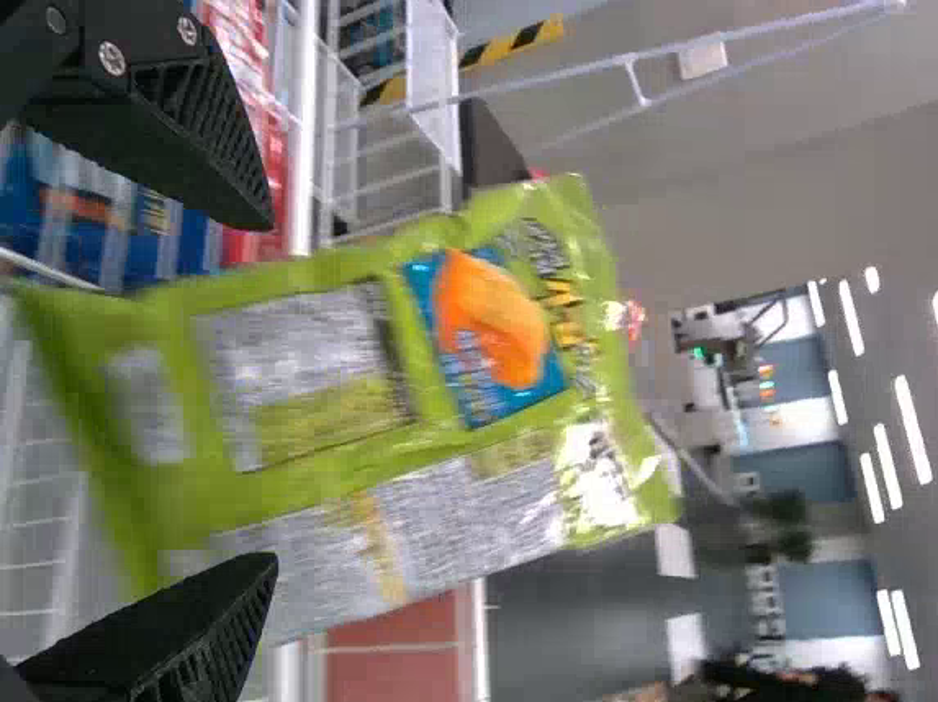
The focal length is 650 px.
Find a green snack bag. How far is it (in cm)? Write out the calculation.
Location: (401, 413)
Edge pixels: (94, 478), (623, 339)
Size in pixels = √((623 − 94)² + (478 − 339)²) = 547 px
Actual size ≈ 19.3 cm
Distance from the camera = focal length × actual size ÷ size in pixels = 650 × 19.3 ÷ 547 = 22.9 cm
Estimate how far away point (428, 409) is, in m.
0.215
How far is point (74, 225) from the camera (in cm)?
31.1
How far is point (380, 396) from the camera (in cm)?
21.2
